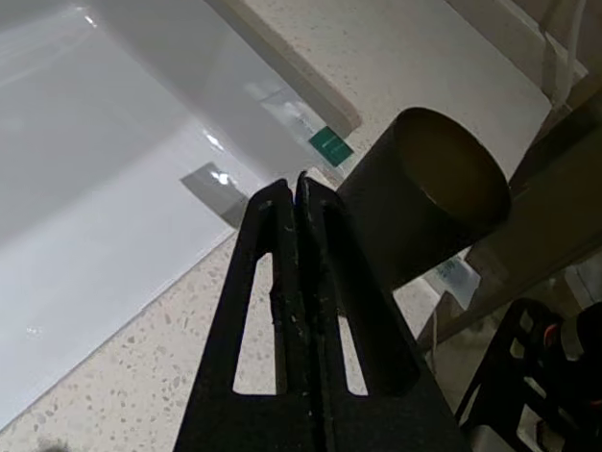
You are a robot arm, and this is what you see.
Prompt: Distance of the spot at (137, 23) relative to the spot at (72, 100) (cm)?
Response: 10

Prompt: Based on this photo, what's the distance between the spot at (108, 42) and the spot at (497, 12) (cm)?
Response: 45

Prompt: which is deeper the spot at (555, 442) or the spot at (537, 230)
Response: spot at (537, 230)

Prompt: Quick check: how far is the spot at (228, 110) from the spot at (555, 442) (cm)?
Response: 45

Prompt: What is the distance between the camera and the spot at (108, 42) (cm)?
Response: 60

Prompt: distance camera the spot at (137, 23)
[cm]
Response: 58

Prompt: For this image, determine the depth of the spot at (497, 12). [cm]
Response: 75

Prompt: What's the distance from my viewpoint to the spot at (72, 100) (cm)?
Response: 56

